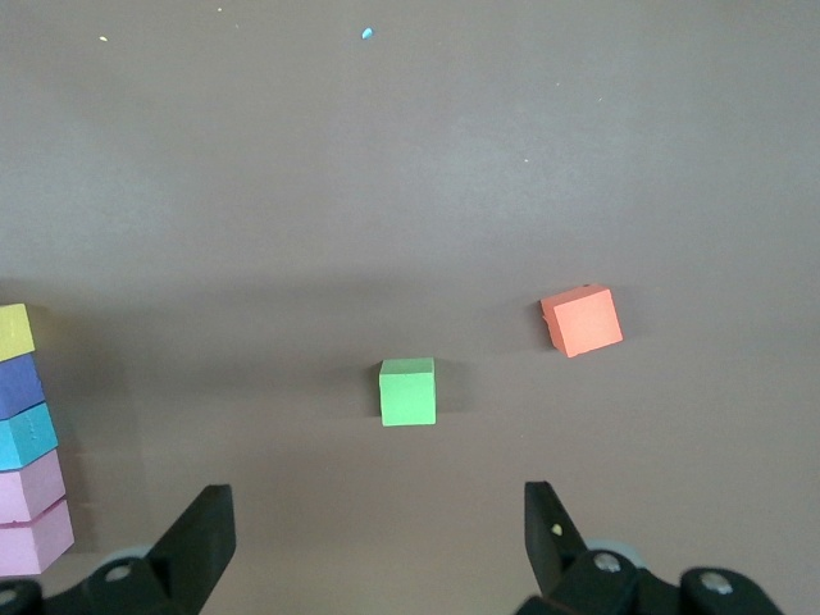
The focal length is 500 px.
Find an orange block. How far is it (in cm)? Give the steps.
Position in the image: (579, 314)
Endpoints: (550, 330), (614, 309)
Span in the image = √((614 - 550)² + (330 - 309)²) = 67 px
Real span ≈ 7.1 cm
Depth = focal length × real span / span in the image = 500 × 7.1 / 67 = 53.0 cm
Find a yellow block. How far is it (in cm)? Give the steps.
Position in the image: (16, 329)
Endpoints: (17, 304), (17, 355)
Span in the image = 355 - 304 = 51 px
Real span ≈ 6.1 cm
Depth = focal length × real span / span in the image = 500 × 6.1 / 51 = 59.8 cm
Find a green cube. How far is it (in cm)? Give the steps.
Position in the image: (405, 378)
Endpoints: (406, 358), (409, 424)
Span in the image = √((409 - 406)² + (424 - 358)²) = 66 px
Real span ≈ 7.6 cm
Depth = focal length × real span / span in the image = 500 × 7.6 / 66 = 57.6 cm
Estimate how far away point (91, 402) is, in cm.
61.3
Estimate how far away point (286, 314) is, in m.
0.590
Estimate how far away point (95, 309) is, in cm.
59.3
